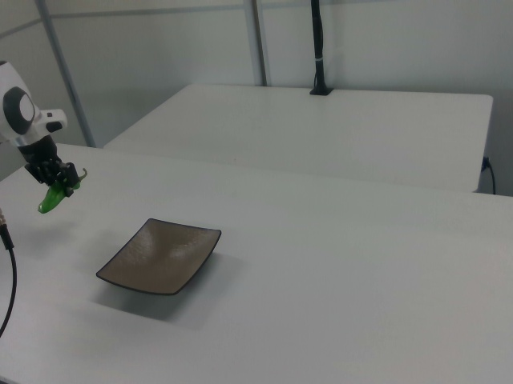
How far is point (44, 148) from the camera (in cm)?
111.1
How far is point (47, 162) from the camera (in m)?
1.144
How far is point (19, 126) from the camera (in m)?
0.968
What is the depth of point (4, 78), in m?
0.986
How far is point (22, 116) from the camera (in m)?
0.968
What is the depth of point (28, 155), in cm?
110.9
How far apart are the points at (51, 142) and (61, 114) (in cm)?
7.1
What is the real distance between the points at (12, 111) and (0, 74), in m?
0.097
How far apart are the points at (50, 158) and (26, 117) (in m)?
0.167
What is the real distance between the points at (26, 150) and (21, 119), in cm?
14.9
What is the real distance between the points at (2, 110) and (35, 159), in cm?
19.5
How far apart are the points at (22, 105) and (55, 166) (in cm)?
20.3
